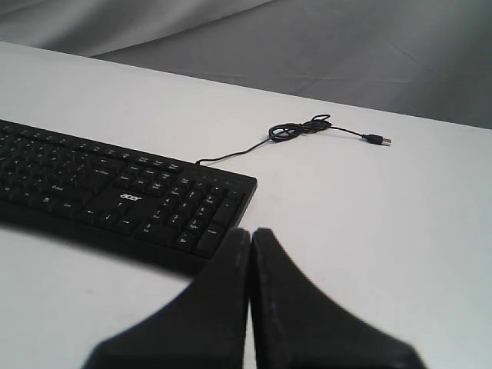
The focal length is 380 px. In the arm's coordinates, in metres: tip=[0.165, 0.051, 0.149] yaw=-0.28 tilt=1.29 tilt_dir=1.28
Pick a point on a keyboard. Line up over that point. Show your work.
Keyboard: pixel (144, 207)
Going straight down, the gripper lands: below the picture
Offset right in the picture: about -0.090 m
Offset up in the picture: about 0.200 m
Picture right, in the arm's axes = (cos(yaw), sin(yaw)) = (cos(-0.28), sin(-0.28)) = (0.961, -0.276)
Picture up, in the arm's axes = (-sin(yaw), cos(yaw)) = (0.276, 0.961)
Move = offset right * picture right + offset up * picture up = -0.090 * (0.961, -0.276) + 0.200 * (0.276, 0.961) = (-0.031, 0.217) m
Target = tip + move = (0.165, 0.051) + (-0.031, 0.217) = (0.134, 0.268) m
Length of the move = sqrt((-0.031)^2 + 0.217^2) = 0.219 m
Already lined up (within 0.02 m)? 0.219 >= 0.02, so no
